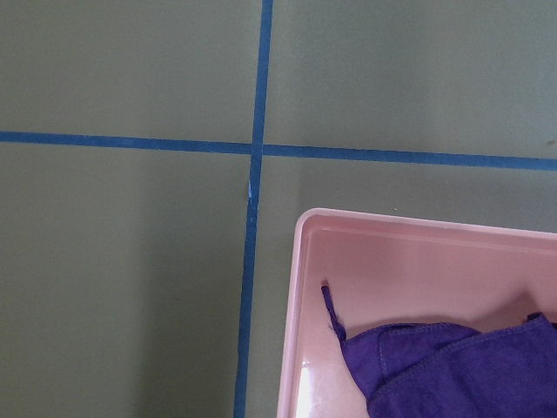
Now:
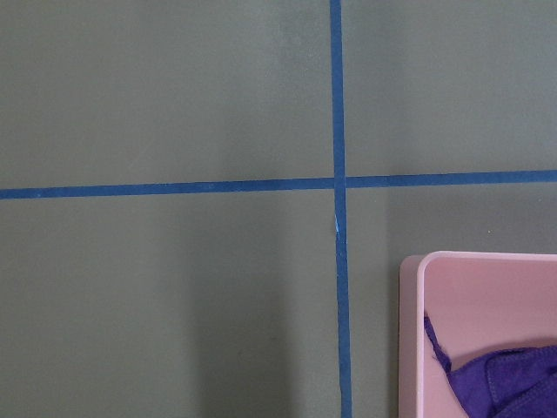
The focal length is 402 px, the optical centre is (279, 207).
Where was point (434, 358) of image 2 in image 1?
[330, 327]
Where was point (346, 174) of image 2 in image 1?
[264, 141]
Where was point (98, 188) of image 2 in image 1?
[16, 134]
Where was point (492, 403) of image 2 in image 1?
[381, 375]
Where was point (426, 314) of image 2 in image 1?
[327, 284]
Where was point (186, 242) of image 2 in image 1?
[99, 196]
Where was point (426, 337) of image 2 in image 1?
[324, 306]
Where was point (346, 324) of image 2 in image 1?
[250, 288]
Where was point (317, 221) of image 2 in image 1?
[231, 185]
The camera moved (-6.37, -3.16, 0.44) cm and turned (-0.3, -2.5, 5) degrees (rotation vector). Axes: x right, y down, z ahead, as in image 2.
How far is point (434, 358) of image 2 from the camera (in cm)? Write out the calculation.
Match in image 1: (330, 327)
Lens distortion: small
Without the rotation = (330, 327) rotated by (0.3, 2.5, -5) degrees = (358, 320)
Shift in x = 358 - 434 = -76 px
Pixels from centre = 358 - 279 = 79 px
Depth = (focal length · move right - pixels from centre · move ahead) / shift = (402 · (-6.37) - 79 · 0.44) / (-76) = (-2560.74 - 34.76) / (-76) = -2595.5 / (-76) = 34.2 cm
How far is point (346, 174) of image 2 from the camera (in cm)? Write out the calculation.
Match in image 1: (264, 141)
Lens distortion: small
Without the rotation = (264, 141) rotated by (0.3, 2.5, -5) degrees = (276, 140)
Shift in x = 276 - 346 = -70 px
Pixels from centre = 276 - 279 = -3 px
Depth = (focal length · move right - pixels from centre · move ahead) / shift = (402 · (-6.37) - (-3) · 0.44) / (-70) = (-2560.74 - (-1.32)) / (-70) = -2559.42 / (-70) = 36.6 cm
